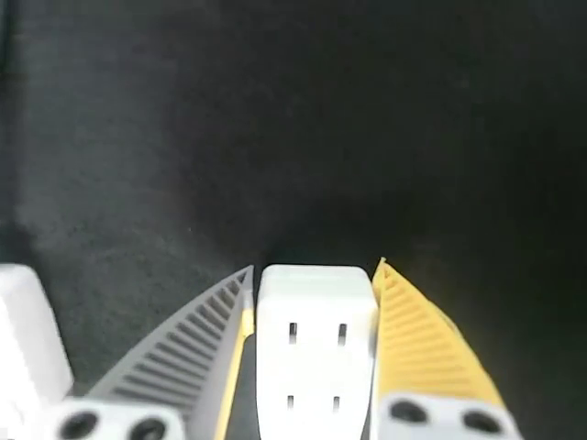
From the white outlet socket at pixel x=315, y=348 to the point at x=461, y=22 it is eight centimetres.
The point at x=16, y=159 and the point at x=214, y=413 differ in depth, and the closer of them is the point at x=214, y=413.
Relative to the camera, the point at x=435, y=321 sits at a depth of ten centimetres.
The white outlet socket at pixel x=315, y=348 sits ten centimetres from the camera.
